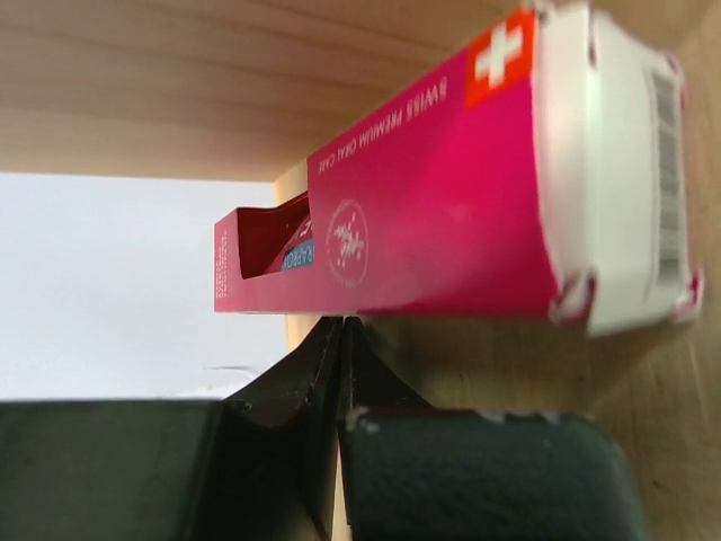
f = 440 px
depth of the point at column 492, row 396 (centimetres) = 10
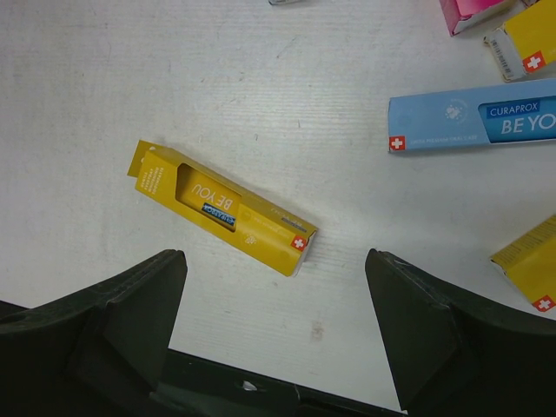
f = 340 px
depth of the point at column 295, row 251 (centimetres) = 26
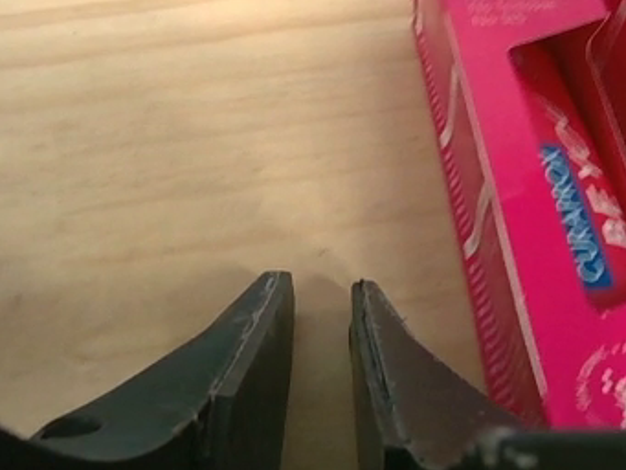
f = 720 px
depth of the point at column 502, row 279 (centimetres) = 13
